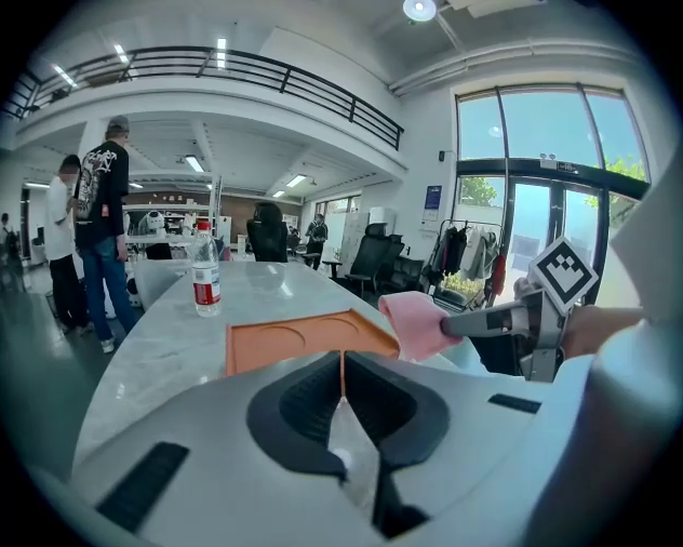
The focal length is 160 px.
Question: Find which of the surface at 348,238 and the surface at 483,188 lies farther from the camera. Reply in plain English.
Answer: Checking the surface at 348,238 against the surface at 483,188, the farther from the camera turns out to be the surface at 348,238.

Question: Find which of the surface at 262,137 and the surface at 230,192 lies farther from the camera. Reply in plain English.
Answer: Checking the surface at 262,137 against the surface at 230,192, the farther from the camera turns out to be the surface at 230,192.

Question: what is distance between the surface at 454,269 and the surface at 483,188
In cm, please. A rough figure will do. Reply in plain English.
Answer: The distance separating the surface at 454,269 and the surface at 483,188 is roughly 158 cm.

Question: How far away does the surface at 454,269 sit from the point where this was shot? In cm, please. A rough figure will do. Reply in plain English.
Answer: The camera sees the surface at 454,269 at a depth of 228 cm.

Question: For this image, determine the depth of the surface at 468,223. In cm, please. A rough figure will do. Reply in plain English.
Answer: The surface at 468,223 appears at a camera distance of 226 cm.

